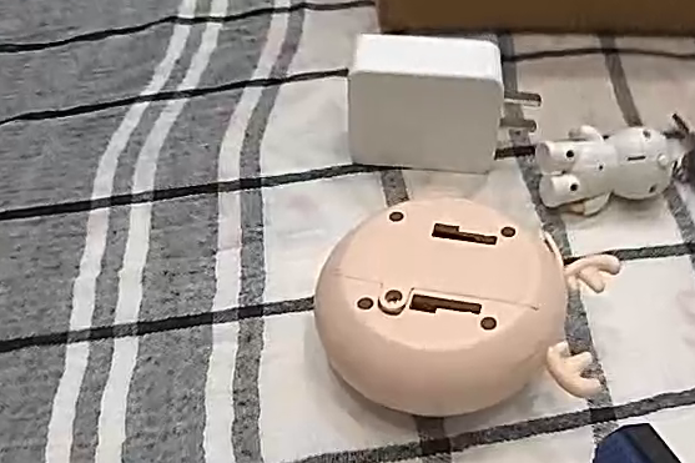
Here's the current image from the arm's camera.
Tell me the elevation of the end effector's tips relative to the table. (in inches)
3.1 in
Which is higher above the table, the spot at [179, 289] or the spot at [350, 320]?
the spot at [350, 320]
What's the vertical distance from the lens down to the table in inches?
7.8 in
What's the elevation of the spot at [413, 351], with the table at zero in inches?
1.3 in
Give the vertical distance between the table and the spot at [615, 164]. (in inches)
0.7 in
